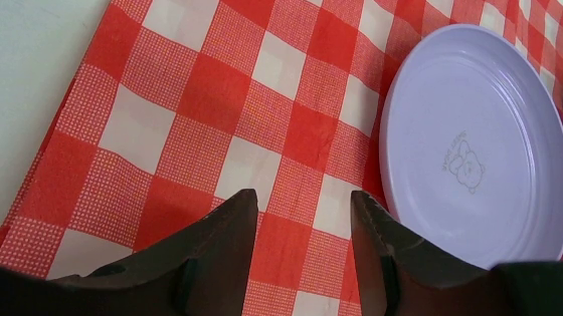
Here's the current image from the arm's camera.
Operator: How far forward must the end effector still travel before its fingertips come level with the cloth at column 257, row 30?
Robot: 0.106 meters
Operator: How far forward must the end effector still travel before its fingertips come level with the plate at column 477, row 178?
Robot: 0.092 meters
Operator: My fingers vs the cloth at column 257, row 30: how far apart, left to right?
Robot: left by 0.030 meters
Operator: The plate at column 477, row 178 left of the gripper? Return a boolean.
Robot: false
